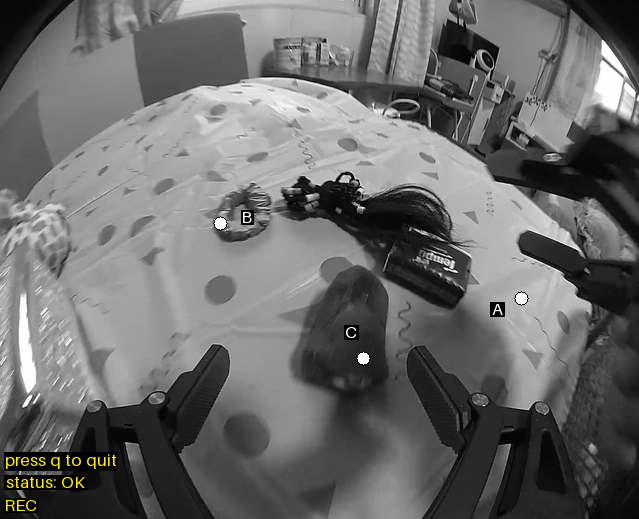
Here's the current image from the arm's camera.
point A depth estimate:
19 cm
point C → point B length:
18 cm
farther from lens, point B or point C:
Point B
